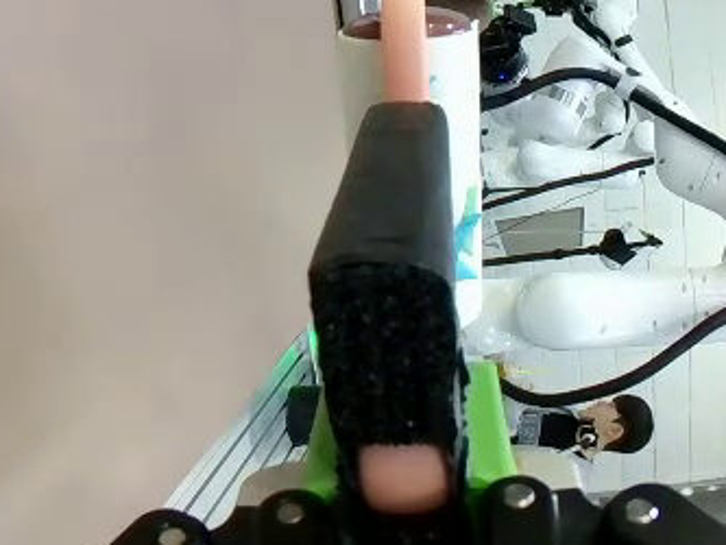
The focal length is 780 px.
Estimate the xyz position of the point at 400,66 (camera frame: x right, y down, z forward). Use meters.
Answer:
(0.008, -0.043, 0.159)

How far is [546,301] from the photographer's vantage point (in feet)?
3.415

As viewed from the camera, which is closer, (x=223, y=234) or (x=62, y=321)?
(x=62, y=321)

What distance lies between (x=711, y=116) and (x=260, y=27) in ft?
11.970

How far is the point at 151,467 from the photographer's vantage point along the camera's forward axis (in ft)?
1.218

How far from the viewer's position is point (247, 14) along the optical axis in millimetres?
542

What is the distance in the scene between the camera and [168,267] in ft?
1.332

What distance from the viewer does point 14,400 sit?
272 millimetres

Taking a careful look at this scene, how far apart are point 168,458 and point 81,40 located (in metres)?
0.210

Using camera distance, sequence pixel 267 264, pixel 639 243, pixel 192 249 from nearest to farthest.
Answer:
pixel 192 249 → pixel 267 264 → pixel 639 243

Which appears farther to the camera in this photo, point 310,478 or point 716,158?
point 716,158

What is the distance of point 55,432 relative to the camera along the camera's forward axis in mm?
296

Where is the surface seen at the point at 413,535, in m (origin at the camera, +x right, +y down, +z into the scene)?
(0.007, 0.039, 0.112)

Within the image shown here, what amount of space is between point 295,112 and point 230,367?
0.258 metres

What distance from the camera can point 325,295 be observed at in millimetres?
97

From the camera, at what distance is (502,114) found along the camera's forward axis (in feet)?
3.883

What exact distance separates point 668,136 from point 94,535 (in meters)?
1.026

